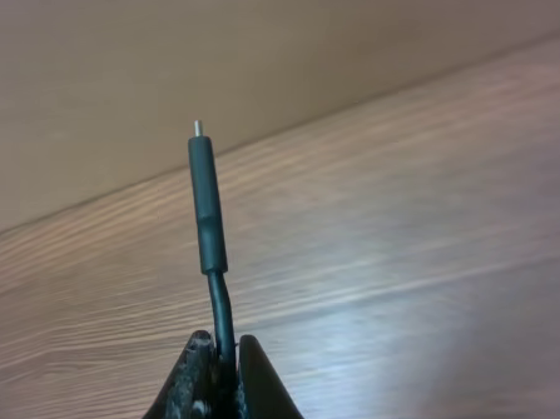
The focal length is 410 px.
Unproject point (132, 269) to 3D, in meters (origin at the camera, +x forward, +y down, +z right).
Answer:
(0.391, 0.060, -0.147)

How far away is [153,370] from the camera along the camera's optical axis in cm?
35.1

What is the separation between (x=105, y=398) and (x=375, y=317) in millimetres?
249

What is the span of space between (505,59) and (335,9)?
0.17m

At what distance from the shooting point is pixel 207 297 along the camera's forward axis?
1.184ft

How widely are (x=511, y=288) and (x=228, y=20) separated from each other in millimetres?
270

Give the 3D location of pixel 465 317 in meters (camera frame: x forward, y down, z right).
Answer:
(0.305, 0.077, 0.131)

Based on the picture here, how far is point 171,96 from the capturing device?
0.32m

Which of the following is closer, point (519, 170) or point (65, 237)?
point (519, 170)

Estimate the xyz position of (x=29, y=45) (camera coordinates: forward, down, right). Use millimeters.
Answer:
(244, -107, -162)

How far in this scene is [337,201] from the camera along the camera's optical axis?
1.177ft

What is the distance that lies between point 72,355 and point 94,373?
3.4 centimetres

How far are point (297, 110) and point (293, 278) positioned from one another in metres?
0.15

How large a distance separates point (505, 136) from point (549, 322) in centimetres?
14.1

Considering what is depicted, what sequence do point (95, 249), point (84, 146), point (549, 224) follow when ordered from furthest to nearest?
point (95, 249)
point (84, 146)
point (549, 224)

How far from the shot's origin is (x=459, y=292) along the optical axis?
31.2 cm

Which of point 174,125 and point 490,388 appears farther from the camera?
point 174,125

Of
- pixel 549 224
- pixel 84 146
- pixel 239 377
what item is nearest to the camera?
pixel 239 377

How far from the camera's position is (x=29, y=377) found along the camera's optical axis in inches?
15.08

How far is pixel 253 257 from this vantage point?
362 millimetres

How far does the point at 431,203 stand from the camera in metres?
0.34

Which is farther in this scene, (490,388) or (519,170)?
(519,170)

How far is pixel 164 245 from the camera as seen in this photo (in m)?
0.39
